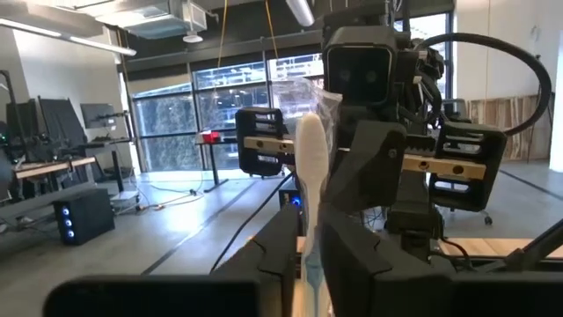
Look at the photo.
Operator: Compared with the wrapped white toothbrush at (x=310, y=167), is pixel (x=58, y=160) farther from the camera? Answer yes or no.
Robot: yes
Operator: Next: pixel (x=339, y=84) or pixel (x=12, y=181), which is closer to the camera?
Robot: pixel (x=339, y=84)
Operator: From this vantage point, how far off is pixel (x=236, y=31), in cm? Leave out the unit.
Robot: 463
